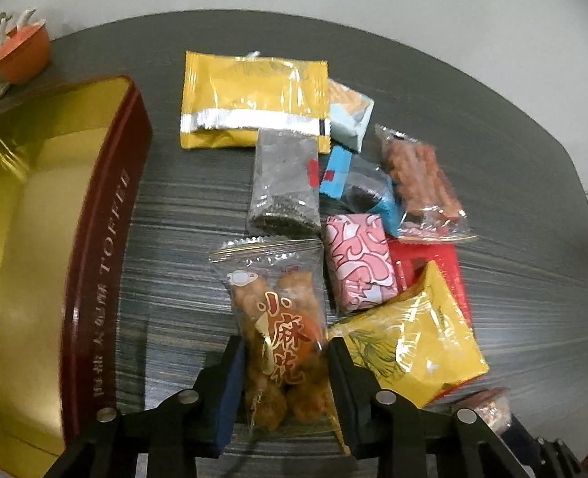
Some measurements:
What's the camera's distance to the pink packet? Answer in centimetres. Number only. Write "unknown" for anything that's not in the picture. 13.3
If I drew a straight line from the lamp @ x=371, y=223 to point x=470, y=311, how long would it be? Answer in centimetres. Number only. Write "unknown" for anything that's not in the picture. unknown
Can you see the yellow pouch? Yes.
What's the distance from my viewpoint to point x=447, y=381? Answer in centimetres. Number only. 11.0
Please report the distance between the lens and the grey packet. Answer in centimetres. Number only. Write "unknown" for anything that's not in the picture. 13.9
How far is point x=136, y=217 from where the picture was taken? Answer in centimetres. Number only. 14.9
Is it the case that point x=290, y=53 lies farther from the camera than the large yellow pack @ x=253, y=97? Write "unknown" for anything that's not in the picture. Yes.
